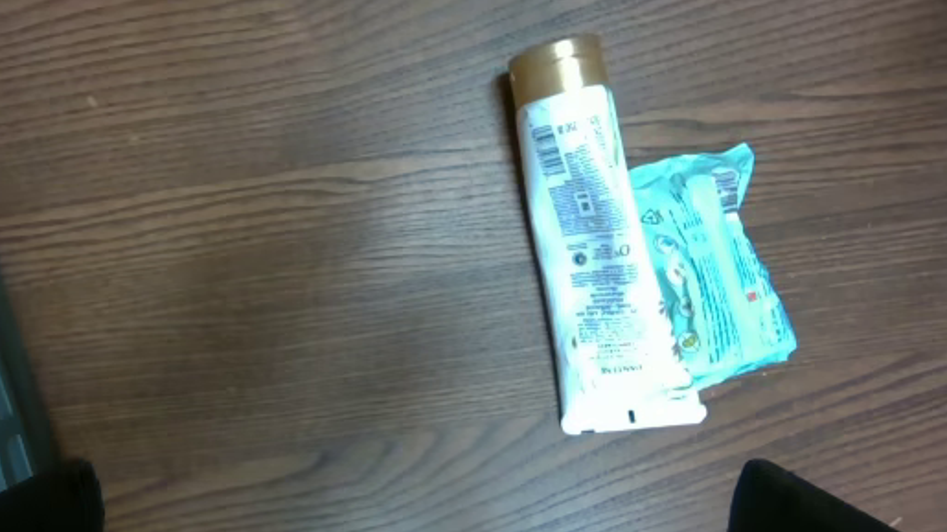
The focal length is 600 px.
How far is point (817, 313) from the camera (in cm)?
35.1
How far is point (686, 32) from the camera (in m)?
0.34
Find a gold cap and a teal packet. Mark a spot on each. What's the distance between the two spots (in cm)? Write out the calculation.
Gold cap: pixel (559, 67), depth ≈ 29.3 cm
Teal packet: pixel (723, 306), depth ≈ 31.8 cm
Offset across the image ≈ 15.2 cm
Depth offset = 31.8 - 29.3 = 2.5 cm
Straight-line distance = sqrt(offset across the image^2 + depth offset^2) = sqrt(15.2^2 + 2.5^2) = 15.4 cm
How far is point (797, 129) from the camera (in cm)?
34.2
